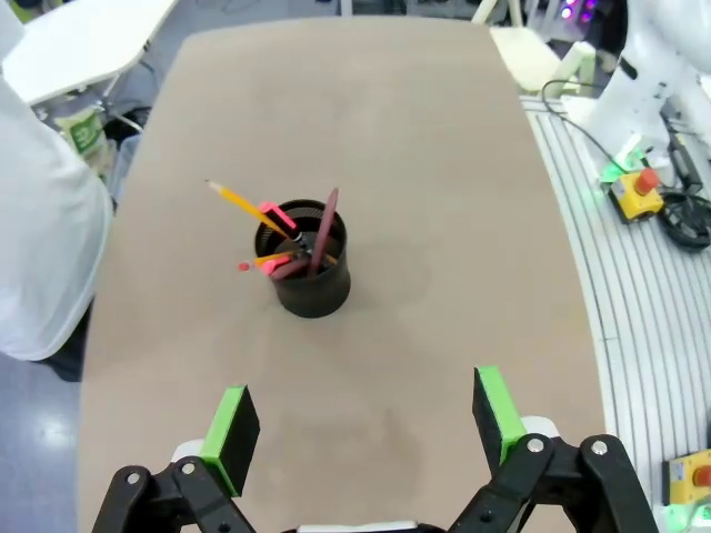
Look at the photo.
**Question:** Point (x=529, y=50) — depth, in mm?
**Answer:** 937

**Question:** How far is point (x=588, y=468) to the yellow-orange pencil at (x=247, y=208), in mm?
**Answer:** 323

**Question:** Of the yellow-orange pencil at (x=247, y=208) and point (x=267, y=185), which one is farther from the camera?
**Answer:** point (x=267, y=185)

